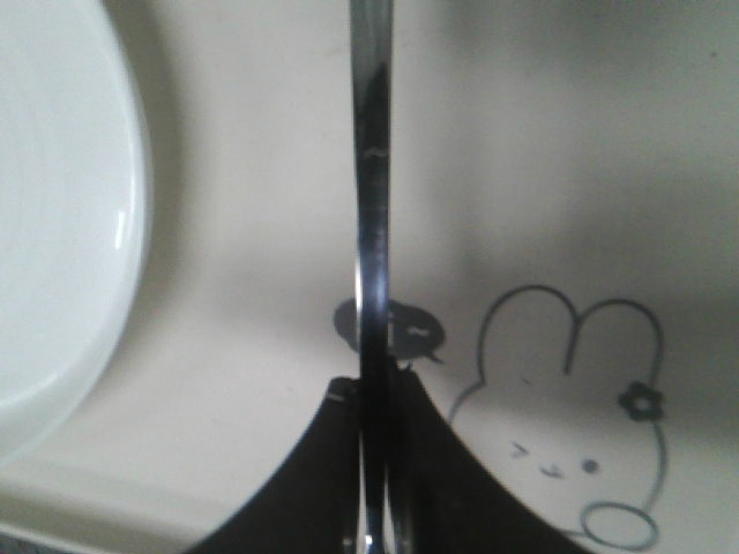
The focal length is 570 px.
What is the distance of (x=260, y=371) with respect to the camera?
170 mm

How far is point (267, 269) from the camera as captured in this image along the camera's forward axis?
0.539 feet

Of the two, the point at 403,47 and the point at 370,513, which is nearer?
the point at 370,513

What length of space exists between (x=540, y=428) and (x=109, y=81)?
154mm

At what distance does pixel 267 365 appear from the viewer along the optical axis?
170 mm

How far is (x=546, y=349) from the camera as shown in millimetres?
159

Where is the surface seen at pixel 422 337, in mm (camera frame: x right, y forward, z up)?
(16, 162, -21)

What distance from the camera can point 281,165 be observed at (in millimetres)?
158

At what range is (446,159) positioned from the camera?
0.15 m

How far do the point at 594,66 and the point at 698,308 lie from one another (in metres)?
0.07

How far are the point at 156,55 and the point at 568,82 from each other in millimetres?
110

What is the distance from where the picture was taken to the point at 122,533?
0.19 m

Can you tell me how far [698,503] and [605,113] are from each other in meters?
0.11

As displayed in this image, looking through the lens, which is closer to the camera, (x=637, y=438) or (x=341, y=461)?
(x=341, y=461)

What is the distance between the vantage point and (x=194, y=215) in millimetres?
163

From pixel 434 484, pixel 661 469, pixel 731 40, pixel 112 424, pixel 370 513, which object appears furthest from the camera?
pixel 112 424

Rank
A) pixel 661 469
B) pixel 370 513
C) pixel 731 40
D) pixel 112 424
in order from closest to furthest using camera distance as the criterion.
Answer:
pixel 370 513 < pixel 731 40 < pixel 661 469 < pixel 112 424

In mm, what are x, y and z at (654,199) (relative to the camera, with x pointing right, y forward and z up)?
(74, 148, 17)

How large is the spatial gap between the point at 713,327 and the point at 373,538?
10.6 cm

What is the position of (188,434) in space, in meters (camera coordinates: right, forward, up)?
(-0.055, 0.178, -0.053)

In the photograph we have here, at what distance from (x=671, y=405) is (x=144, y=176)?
156 millimetres

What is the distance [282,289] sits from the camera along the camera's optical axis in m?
0.17

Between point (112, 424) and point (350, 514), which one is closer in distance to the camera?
point (350, 514)
